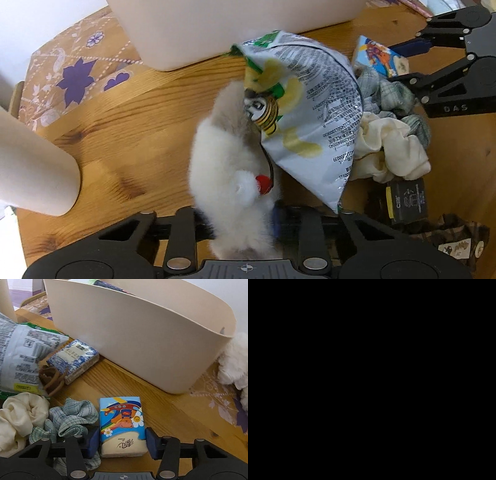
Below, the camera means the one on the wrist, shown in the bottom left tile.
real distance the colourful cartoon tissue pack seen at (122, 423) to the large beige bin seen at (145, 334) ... 82 millimeters
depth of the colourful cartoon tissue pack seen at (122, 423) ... 122 millimeters
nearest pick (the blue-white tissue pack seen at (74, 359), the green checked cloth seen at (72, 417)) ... the green checked cloth
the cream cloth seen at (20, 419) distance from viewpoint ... 102 millimeters
